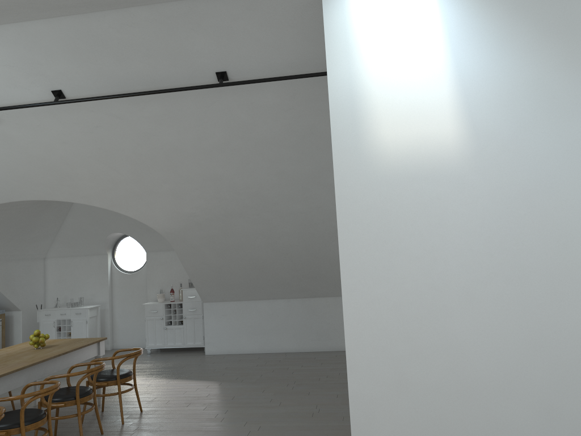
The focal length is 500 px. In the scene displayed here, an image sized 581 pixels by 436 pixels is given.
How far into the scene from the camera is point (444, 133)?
11.7ft

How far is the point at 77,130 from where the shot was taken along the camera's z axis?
6.02 meters

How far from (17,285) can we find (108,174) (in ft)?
14.4

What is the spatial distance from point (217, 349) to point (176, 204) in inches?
126

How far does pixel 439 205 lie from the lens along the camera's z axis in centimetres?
354

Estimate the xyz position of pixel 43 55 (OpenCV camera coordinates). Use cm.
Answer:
(-258, -154, 526)

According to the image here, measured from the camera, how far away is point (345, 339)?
3559 millimetres

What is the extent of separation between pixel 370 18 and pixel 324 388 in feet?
14.8

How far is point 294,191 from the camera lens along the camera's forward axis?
6.66 meters

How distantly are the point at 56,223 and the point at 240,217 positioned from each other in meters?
4.29

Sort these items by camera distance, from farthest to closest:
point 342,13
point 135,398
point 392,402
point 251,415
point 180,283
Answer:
point 180,283, point 135,398, point 251,415, point 342,13, point 392,402

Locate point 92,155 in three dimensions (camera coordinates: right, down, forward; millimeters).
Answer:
(-2486, -598, 6323)

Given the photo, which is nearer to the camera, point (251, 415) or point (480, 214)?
point (480, 214)

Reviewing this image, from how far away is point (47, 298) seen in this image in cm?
1019

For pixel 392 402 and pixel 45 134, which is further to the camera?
pixel 45 134

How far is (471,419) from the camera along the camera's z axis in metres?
3.39

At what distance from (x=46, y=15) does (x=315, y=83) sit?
266 centimetres

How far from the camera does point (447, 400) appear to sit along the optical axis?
3.42 m

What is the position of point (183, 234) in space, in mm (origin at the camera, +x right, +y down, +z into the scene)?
(-1588, 464, 7467)

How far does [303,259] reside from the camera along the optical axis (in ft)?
25.7

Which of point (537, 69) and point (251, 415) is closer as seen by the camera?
point (537, 69)

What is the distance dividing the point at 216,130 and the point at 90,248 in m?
5.39

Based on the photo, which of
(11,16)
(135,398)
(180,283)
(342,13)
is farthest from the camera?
(180,283)
